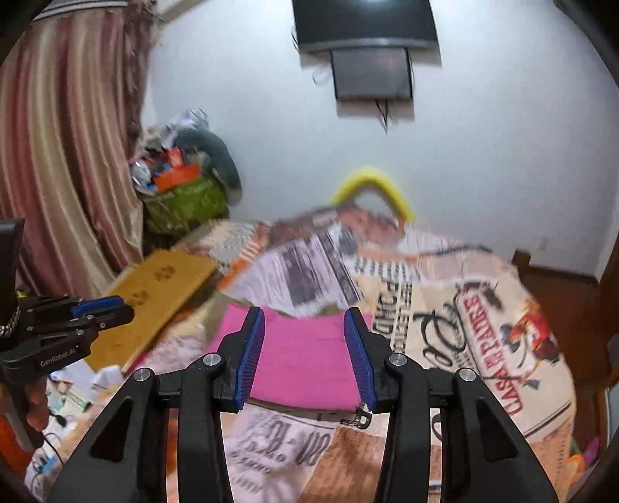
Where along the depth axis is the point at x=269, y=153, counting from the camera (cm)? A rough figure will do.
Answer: 139 centimeters.
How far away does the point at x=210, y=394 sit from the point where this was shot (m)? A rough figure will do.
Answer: 0.06 meters.
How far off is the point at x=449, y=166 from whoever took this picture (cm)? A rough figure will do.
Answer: 105 centimeters.
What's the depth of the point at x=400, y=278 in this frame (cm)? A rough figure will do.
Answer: 48 centimeters.
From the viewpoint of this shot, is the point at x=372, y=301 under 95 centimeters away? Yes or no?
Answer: Yes.
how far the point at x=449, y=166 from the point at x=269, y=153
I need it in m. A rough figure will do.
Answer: 1.07 meters.
